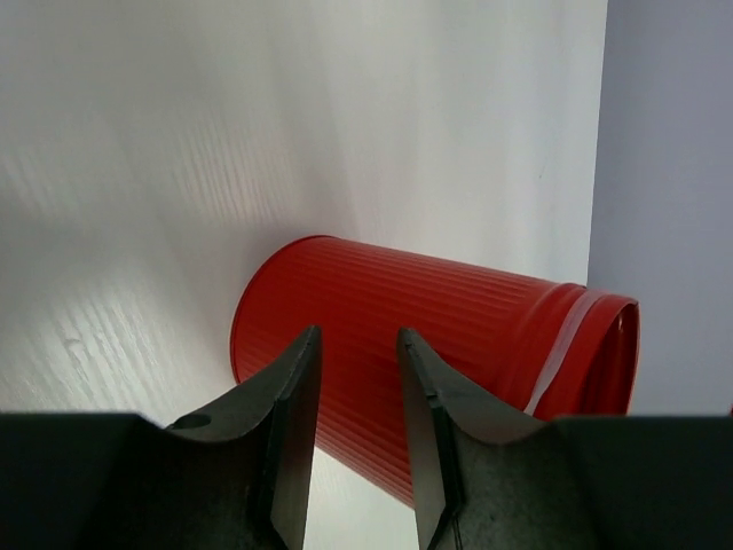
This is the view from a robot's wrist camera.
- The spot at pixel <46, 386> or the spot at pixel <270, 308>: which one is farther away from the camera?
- Looks like the spot at pixel <270, 308>.
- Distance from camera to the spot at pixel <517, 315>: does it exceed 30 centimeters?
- no
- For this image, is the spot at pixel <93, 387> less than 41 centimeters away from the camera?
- yes
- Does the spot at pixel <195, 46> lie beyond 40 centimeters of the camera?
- no
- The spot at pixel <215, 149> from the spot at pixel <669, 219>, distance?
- The distance is about 65.2 centimeters.
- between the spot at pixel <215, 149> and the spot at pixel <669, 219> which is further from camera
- I'd go with the spot at pixel <669, 219>.
